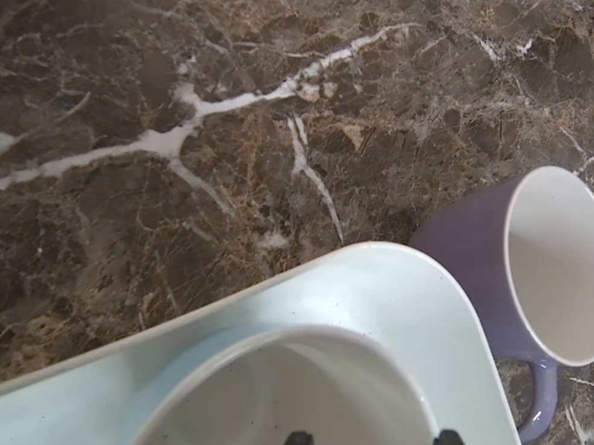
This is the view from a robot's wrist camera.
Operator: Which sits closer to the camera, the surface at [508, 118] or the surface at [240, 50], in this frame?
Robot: the surface at [240, 50]
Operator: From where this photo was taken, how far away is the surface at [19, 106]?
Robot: 19.0cm
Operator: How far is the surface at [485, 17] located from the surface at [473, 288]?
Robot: 24.2cm
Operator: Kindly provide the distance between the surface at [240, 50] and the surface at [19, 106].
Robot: 10.0cm
